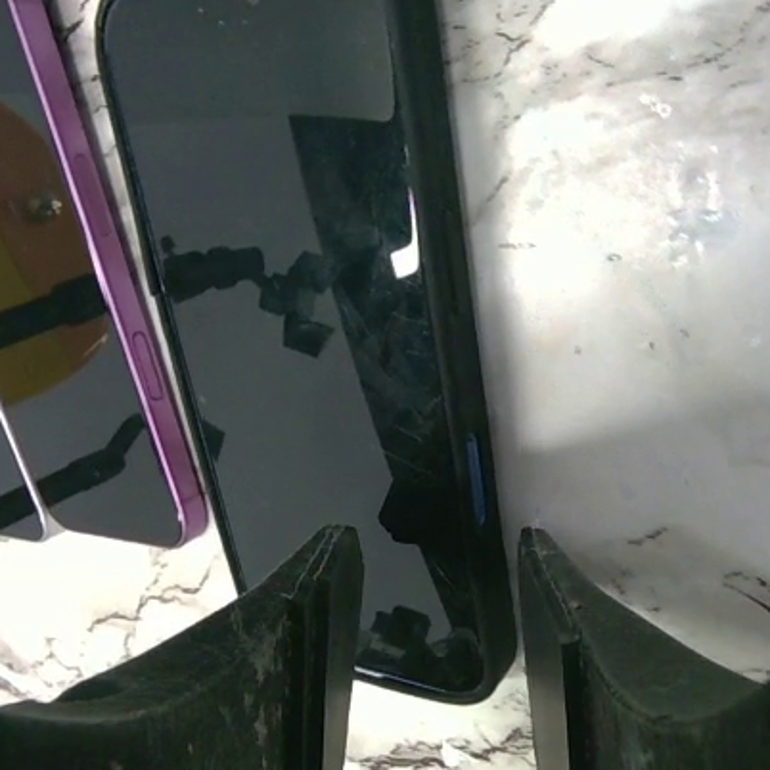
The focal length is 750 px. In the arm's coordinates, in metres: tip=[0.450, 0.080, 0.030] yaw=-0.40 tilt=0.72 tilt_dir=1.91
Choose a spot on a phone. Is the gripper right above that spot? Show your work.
Phone: at (278, 108)
Going straight down, the gripper lands at: (443, 540)
Gap right in the image ≈ -0.028 m
Gap up in the image ≈ 0.082 m
Image right, in the arm's axes = (cos(yaw), sin(yaw)) = (cos(-0.40), sin(-0.40)) = (0.921, -0.389)
Image up, in the arm's axes = (-sin(yaw), cos(yaw)) = (0.389, 0.921)
Move = gap right · image right + gap up · image up = -0.028 · (0.921, -0.389) + 0.082 · (0.389, 0.921) = (0.006, 0.086) m
New position = tip + move = (0.450, 0.080) + (0.006, 0.086) = (0.456, 0.166) m
Length of the move = √(0.006² + 0.086²) = 0.086 m
Lined up (within 0.02 m)? 0.086 ≥ 0.02, so no
